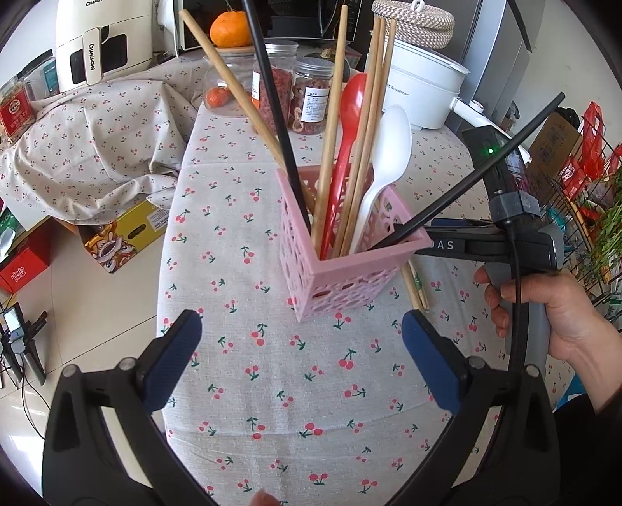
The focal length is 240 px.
At which pixel can you see a red spoon, and how far away, in m? column 350, row 129, 0.136 meters
Estimate depth: the white spoon. I need it in m. Reply in plain English. In camera coordinates, the white spoon has a depth of 0.140 meters.
From the viewpoint of this shot, is the spot at column 186, row 355 under 0.059 meters away? No.
